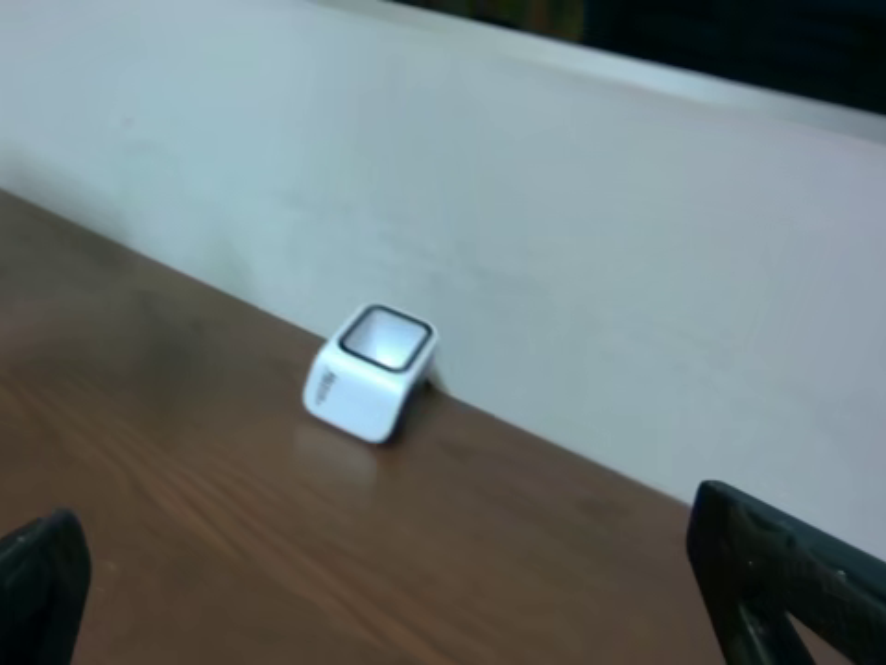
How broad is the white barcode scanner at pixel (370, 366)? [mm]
About 90 millimetres.

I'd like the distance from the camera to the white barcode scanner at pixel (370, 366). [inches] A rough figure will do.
About 21 inches.

